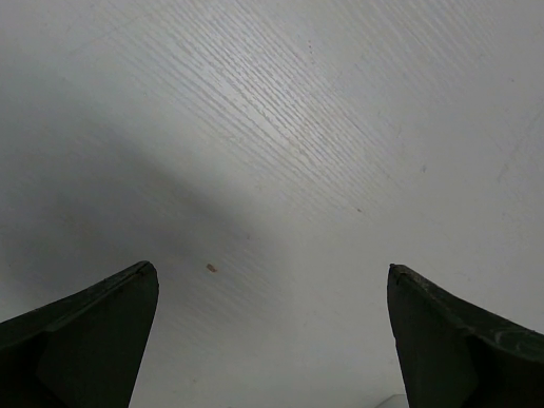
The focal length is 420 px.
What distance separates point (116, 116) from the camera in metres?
0.223

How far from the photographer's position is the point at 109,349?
0.109 meters

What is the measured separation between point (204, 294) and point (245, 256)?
1.36 inches

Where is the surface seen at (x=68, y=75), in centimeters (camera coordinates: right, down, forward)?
(-10.2, -6.5, 21.4)

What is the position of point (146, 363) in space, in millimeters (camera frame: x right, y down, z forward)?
(-79, 100, 256)

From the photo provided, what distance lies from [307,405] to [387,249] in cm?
12.8

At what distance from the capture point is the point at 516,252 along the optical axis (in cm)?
30.6

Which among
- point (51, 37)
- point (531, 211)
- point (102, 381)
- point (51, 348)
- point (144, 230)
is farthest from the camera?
point (531, 211)

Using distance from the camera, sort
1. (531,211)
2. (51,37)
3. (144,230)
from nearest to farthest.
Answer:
(51,37) → (144,230) → (531,211)

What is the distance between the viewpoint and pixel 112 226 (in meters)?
0.234

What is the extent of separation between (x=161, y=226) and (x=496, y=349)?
19.9 cm

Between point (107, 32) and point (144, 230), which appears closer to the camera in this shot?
point (107, 32)

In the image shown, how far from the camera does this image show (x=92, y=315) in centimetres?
10.0

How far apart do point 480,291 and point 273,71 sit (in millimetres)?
223

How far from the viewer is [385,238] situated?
27.7cm

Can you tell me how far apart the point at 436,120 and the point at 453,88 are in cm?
2.3

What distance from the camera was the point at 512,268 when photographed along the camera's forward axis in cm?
30.9

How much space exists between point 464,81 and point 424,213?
8.8 centimetres

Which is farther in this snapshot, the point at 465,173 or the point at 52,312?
the point at 465,173

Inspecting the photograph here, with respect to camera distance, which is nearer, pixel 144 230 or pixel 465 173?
pixel 144 230

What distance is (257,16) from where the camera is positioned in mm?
228

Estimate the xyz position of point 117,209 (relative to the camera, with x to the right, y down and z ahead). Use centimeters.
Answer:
(-8.6, 0.3, 23.3)

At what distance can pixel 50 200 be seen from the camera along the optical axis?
0.735 ft
